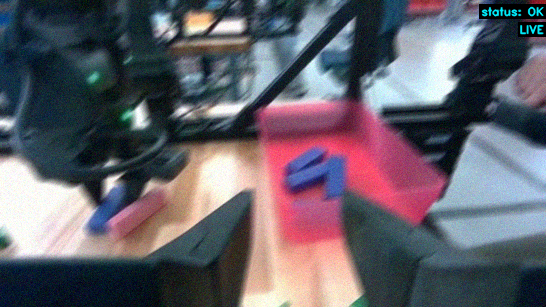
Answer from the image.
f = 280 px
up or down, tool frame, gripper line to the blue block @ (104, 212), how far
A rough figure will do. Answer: 5 inches down
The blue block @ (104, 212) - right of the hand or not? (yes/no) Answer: no
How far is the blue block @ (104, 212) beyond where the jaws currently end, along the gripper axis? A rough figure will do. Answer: 8 inches
